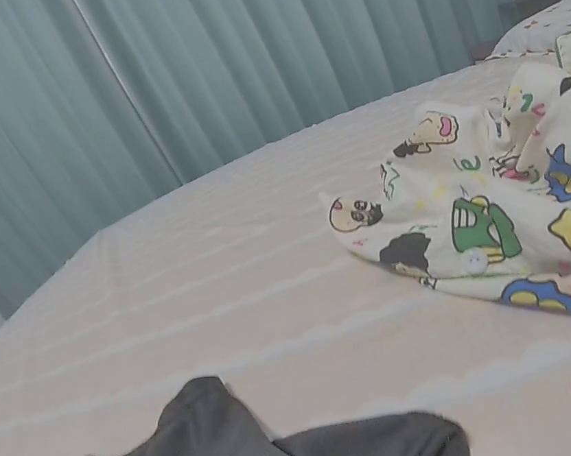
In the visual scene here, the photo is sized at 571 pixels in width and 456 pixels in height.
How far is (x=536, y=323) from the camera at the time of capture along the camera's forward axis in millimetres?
153

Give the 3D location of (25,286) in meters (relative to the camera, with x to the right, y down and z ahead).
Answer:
(-1.668, 0.289, 1.965)

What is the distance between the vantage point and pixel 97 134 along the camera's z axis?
1576mm

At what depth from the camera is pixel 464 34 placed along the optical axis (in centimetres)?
134.1

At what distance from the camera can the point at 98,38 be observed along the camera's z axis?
4.554 ft

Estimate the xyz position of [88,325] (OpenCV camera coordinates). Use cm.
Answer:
(-26.8, 12.0, 43.1)

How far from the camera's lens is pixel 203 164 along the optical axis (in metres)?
1.59

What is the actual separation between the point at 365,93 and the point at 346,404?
57.65 inches

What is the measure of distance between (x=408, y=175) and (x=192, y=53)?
1408 mm

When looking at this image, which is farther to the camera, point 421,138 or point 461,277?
point 421,138

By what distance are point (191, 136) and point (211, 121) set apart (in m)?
0.11

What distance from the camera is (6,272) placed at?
6.317 ft

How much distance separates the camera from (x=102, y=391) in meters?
0.27

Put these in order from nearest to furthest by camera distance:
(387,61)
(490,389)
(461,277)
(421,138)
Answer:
(490,389), (461,277), (421,138), (387,61)

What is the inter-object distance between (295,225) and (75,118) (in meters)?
1.60

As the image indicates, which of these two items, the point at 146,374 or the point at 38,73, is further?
the point at 38,73

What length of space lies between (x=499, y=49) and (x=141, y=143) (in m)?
1.43

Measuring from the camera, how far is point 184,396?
7.75 inches

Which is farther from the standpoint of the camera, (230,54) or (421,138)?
(230,54)

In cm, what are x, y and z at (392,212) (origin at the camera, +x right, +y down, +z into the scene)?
(7.8, -1.3, 25.7)

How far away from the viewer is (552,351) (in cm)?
13.4

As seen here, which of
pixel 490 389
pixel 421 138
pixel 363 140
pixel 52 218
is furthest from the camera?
pixel 52 218

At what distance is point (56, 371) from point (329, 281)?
13.25 inches
